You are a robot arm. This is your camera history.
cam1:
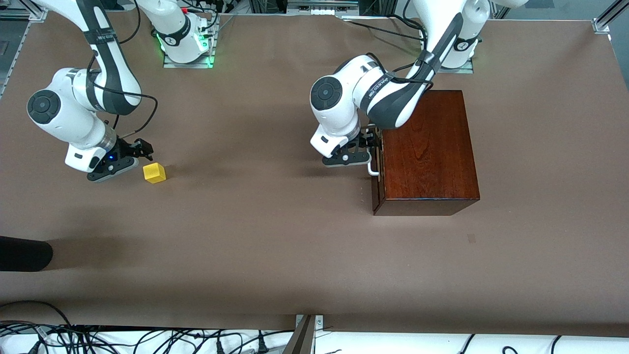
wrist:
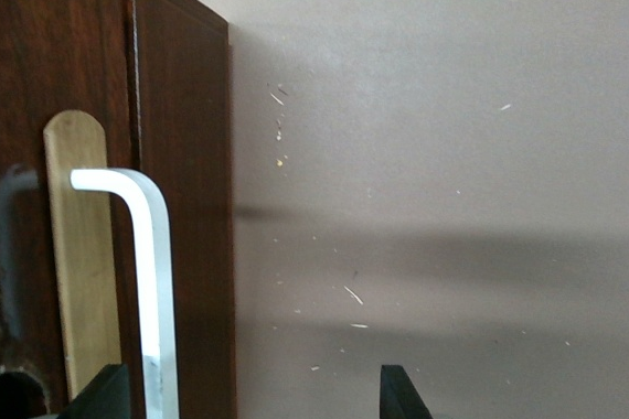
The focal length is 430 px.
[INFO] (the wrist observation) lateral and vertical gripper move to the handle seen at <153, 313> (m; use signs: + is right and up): [-0.036, +0.029]
